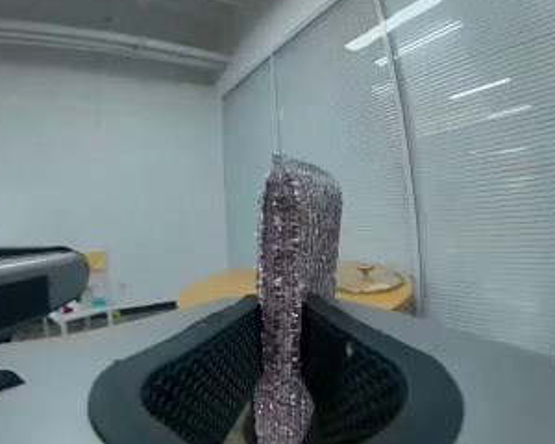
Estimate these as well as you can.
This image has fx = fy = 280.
From the camera's point of view, which is nearer: pixel x=411, y=141 or pixel x=89, y=234? pixel x=411, y=141
Estimate the distance from the camera to pixel x=385, y=209. Report lengths in feet. 4.2
Please report the distance between the lens and pixel x=139, y=283. Report lengths in feet. 8.4
Is pixel x=202, y=61 less than 3.5 ft from the camera? (Y/N) N
How much distance separates the camera from pixel x=198, y=200? Report lengths in feet. 9.1
What is the depth value of pixel x=171, y=37? Report lengths in feet. 7.6
